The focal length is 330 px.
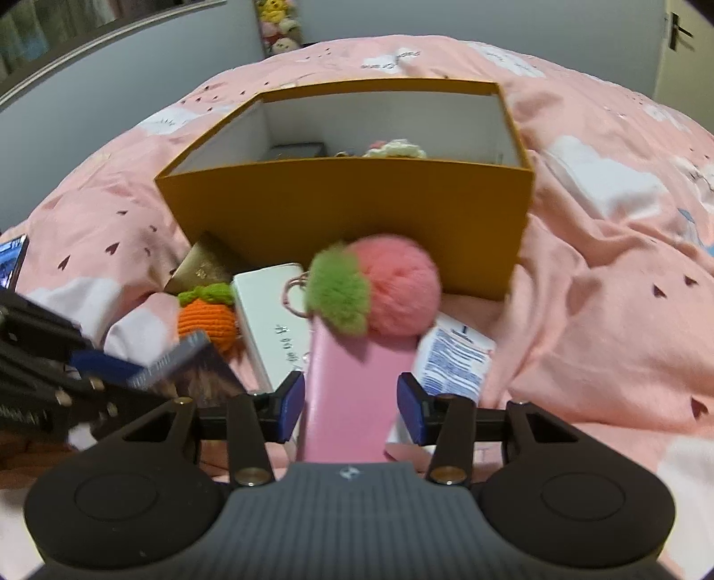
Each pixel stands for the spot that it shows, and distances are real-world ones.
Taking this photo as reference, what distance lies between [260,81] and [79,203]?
674 millimetres

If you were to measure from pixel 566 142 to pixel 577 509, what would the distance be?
37.3cm

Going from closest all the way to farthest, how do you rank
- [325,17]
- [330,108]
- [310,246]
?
1. [310,246]
2. [330,108]
3. [325,17]

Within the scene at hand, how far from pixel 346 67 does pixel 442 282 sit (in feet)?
2.515

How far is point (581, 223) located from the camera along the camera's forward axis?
222 mm

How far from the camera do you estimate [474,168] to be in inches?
6.84

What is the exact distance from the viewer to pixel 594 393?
0.145m

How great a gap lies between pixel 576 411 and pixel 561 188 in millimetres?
200

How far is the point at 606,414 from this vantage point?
0.133 meters

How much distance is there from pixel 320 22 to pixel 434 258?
91.02 inches

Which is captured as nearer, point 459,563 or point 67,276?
point 459,563

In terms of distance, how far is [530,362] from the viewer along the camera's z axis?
0.213 m

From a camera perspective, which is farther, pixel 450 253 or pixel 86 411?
pixel 450 253

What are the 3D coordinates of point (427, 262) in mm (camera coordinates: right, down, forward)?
(48, -24, 209)

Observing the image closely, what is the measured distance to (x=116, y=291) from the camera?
0.207 metres

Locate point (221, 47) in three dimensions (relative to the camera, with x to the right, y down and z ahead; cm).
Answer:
(-77.5, -150.5, 145.5)

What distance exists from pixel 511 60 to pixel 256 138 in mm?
810

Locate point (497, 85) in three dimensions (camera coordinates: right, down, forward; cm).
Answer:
(15.7, -23.0, 27.9)

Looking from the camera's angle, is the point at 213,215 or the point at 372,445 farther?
the point at 213,215

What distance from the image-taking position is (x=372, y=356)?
20.3 cm

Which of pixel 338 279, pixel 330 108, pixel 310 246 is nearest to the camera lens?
pixel 338 279

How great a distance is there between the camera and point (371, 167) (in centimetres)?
19.2

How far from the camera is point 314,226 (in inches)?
9.58
